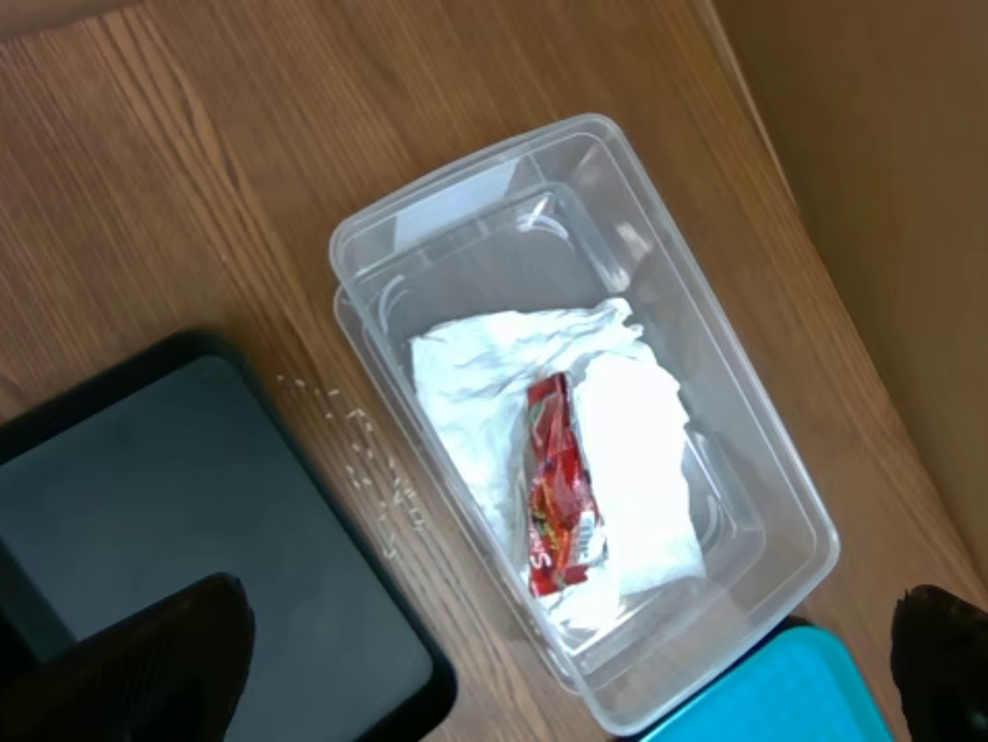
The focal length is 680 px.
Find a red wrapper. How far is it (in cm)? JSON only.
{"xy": [566, 531], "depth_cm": 41.1}
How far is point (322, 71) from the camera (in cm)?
44.5
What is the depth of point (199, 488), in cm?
39.6
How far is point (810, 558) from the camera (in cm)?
41.9
